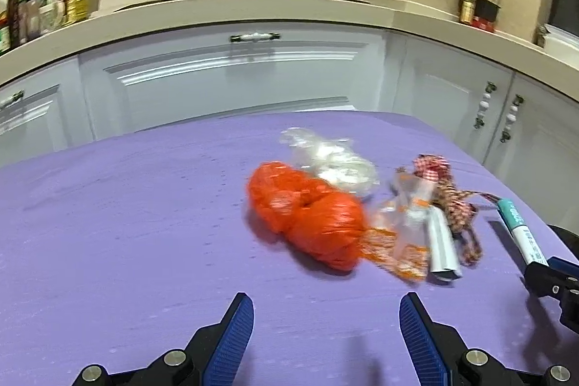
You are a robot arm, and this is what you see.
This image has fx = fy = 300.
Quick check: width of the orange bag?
Close to 4.4 cm.

